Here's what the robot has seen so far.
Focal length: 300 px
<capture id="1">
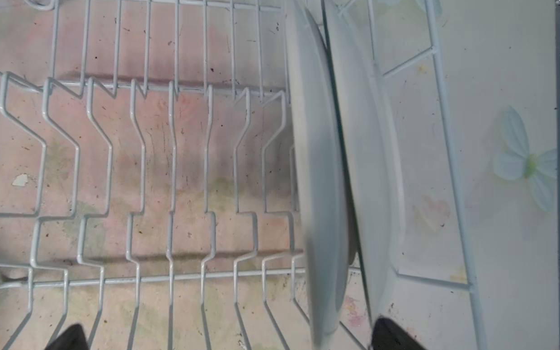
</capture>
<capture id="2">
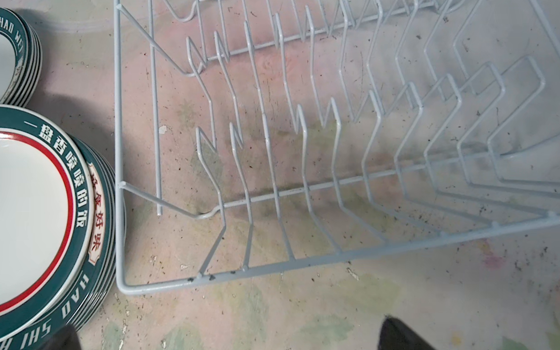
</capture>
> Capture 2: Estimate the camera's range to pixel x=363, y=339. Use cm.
About 27 centimetres from the camera.
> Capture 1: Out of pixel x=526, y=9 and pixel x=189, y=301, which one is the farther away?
I think pixel x=526, y=9.
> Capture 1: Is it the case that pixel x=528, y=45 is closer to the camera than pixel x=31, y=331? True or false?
False
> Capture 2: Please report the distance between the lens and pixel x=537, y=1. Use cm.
It's 34 centimetres away.
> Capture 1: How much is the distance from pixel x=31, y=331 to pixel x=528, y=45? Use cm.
The distance is about 60 centimetres.
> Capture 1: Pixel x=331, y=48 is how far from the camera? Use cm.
I'd estimate 13 centimetres.
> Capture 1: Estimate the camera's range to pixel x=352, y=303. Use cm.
Looks like 30 centimetres.
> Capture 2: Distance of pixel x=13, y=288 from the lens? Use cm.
About 23 centimetres from the camera.
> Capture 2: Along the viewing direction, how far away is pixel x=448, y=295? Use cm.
The camera is 27 centimetres from pixel x=448, y=295.
